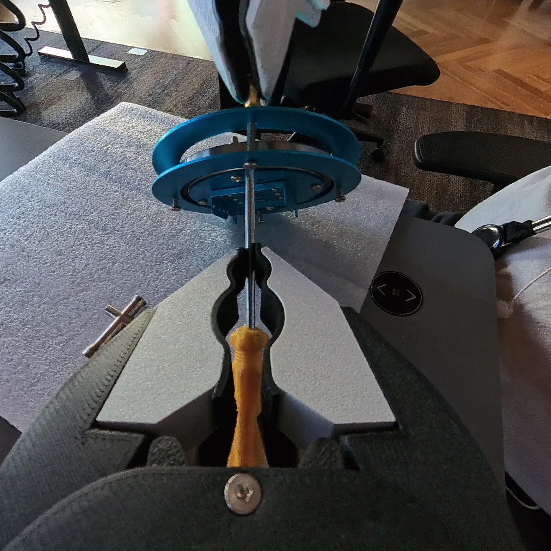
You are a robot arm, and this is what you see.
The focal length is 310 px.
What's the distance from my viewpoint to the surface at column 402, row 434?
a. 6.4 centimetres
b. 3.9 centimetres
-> a
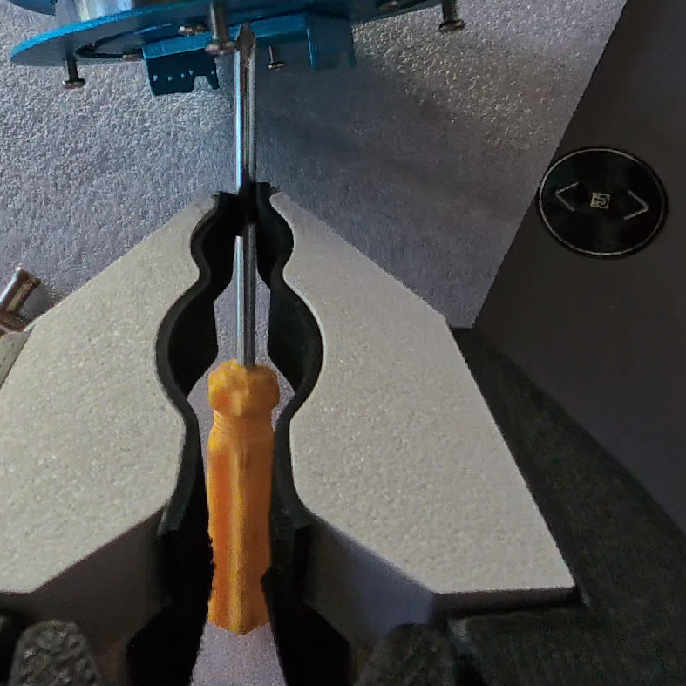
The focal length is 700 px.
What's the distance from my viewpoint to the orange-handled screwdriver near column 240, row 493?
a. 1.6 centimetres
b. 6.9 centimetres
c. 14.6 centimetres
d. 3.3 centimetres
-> c
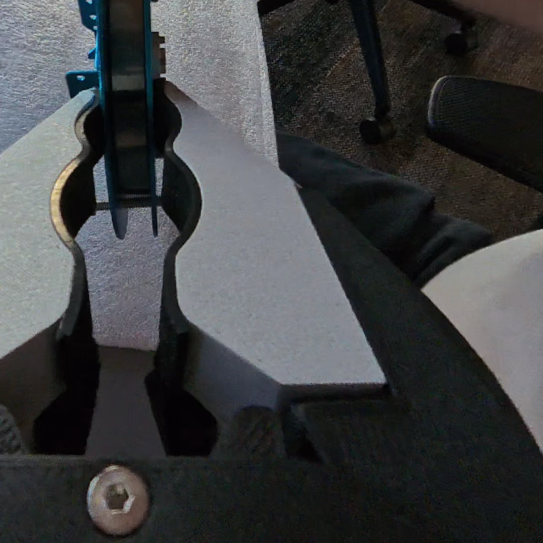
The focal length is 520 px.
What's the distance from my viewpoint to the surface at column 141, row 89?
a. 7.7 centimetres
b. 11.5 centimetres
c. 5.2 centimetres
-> b
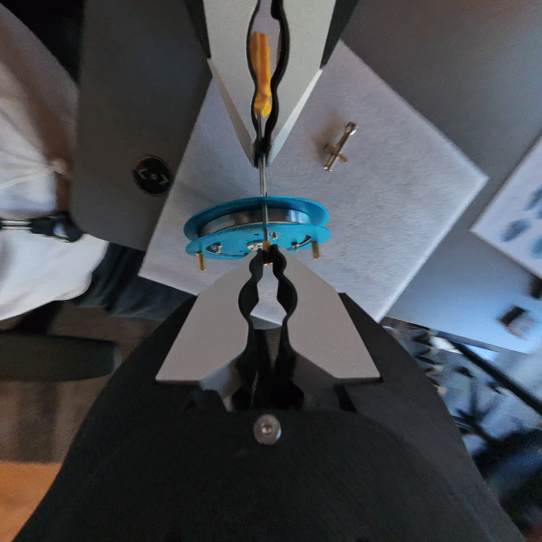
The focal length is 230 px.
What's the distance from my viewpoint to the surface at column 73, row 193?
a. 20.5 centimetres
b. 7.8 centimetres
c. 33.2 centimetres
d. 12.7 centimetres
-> a
